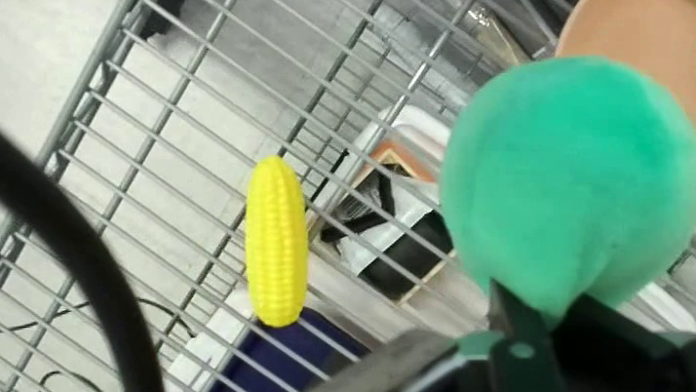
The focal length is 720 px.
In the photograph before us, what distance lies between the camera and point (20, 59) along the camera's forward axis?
120.9 centimetres

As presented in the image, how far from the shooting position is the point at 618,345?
0.410ft

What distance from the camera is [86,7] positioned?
1167mm

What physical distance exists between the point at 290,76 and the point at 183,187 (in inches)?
10.18

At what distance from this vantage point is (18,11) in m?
1.194

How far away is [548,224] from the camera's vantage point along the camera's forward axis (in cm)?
15.9

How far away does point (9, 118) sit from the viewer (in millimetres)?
1233

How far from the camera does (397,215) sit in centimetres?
73.2

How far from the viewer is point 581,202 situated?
6.22 inches

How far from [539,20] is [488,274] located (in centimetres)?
76.2

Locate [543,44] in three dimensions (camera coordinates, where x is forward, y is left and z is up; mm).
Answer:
(867, -238, 184)

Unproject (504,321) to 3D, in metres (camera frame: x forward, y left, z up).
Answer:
(0.141, -0.032, -0.025)

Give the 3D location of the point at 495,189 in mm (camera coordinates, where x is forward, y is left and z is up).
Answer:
(167, -35, 2)

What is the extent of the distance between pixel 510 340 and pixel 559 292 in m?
0.030

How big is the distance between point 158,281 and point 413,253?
2.093 ft

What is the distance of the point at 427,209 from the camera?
0.720 meters

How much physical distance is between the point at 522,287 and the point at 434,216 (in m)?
0.576
